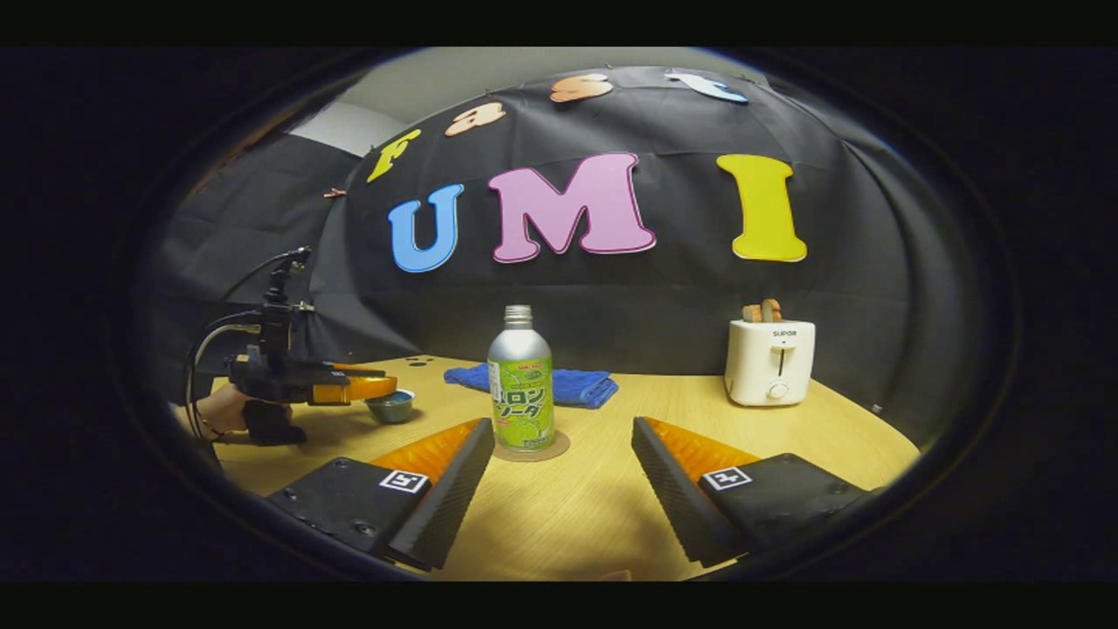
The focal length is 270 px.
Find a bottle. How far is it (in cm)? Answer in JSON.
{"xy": [521, 384], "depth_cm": 23.4}
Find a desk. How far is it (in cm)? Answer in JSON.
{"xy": [576, 516], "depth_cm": 14.5}
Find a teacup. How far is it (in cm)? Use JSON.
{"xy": [390, 406], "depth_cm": 27.0}
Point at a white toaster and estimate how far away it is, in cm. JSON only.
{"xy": [772, 361], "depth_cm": 26.9}
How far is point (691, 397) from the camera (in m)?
0.374
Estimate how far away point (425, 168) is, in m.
0.563
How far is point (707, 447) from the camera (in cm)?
9.7
